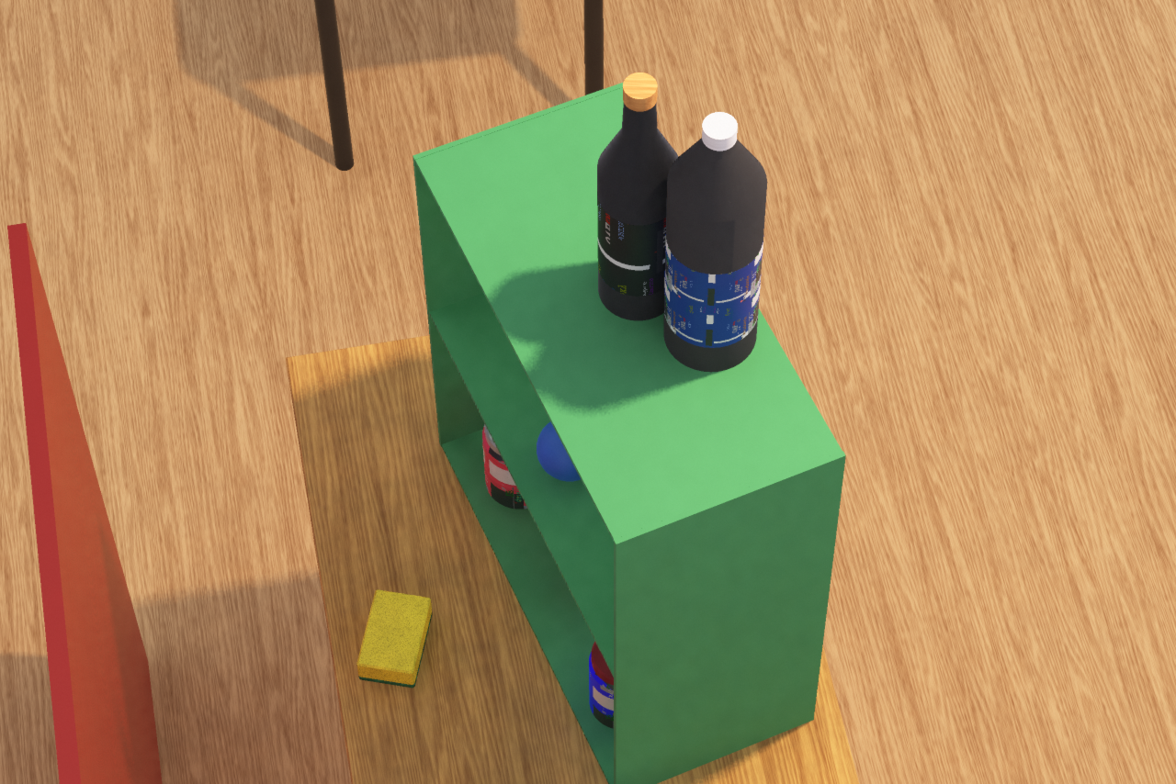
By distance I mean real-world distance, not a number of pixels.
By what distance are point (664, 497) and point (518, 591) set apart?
0.58 m

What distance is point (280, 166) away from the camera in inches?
172.77

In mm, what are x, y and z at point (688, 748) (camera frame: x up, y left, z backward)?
(-372, -105, -3038)

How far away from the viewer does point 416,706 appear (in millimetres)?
3128

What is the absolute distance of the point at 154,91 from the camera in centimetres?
447.2

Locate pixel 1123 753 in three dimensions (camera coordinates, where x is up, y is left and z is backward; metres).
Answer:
(-0.475, -0.703, -3.833)

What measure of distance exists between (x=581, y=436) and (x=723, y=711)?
0.45 meters

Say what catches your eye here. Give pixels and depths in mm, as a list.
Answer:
- sponge [394, 638]: 3134 mm

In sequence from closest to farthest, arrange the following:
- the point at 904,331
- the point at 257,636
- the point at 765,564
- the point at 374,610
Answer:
the point at 765,564, the point at 374,610, the point at 257,636, the point at 904,331

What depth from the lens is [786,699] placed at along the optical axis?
304.4 centimetres

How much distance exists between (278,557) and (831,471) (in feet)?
4.85

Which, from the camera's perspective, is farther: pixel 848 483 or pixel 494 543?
pixel 848 483

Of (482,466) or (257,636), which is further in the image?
(257,636)

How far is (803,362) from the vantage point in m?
4.18

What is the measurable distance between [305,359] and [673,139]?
118.0 centimetres

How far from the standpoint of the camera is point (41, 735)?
3860 mm

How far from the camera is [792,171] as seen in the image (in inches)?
172.27

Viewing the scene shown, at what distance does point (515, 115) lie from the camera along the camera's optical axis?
4.44 meters
